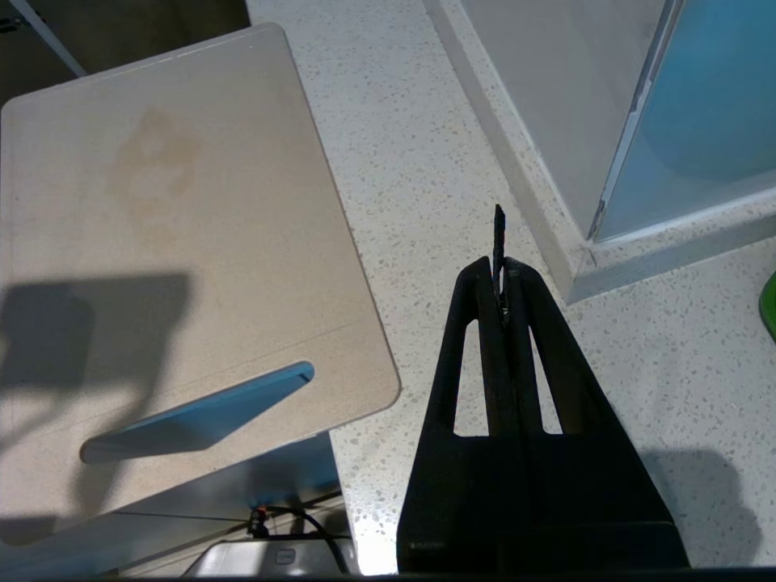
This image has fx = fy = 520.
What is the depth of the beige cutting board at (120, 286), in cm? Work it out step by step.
True size ~ 24.7 cm
Opposite edges: (0, 327), (343, 213)
Size in pixels = sqrt((343 - 0)**2 + (327 - 213)**2) = 361 px
Depth = focal length * true size / size in pixels = 520 * 24.7 / 361 = 35.6 cm
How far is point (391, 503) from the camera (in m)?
0.30
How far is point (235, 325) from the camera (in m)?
0.35
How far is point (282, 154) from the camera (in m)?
0.41
